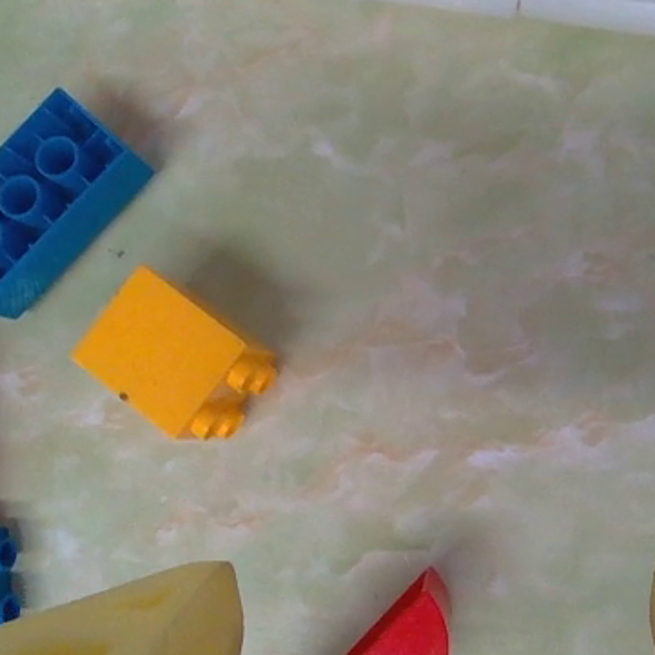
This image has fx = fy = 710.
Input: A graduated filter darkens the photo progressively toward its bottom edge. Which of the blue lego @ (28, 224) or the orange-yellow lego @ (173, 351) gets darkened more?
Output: The orange-yellow lego.
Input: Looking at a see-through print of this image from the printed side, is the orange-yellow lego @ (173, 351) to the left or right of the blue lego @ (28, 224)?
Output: Right.
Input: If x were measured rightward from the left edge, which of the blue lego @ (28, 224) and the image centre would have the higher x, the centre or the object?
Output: The centre.
